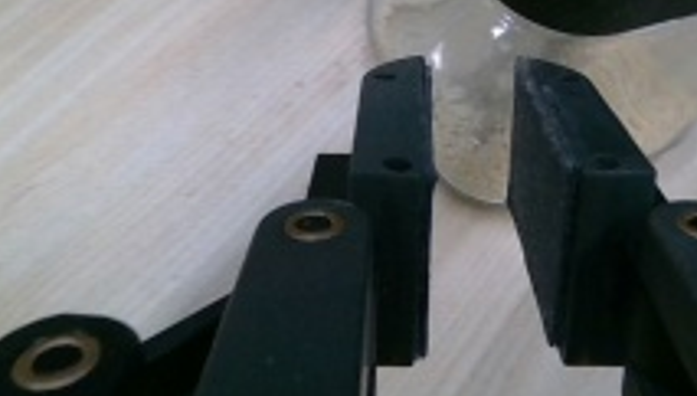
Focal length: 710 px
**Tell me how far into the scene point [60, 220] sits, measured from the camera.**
around 16.1 centimeters

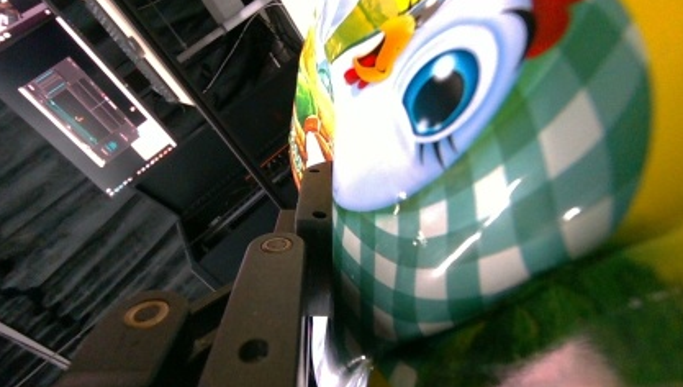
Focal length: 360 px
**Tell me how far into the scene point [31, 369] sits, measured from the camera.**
around 206.7 centimeters

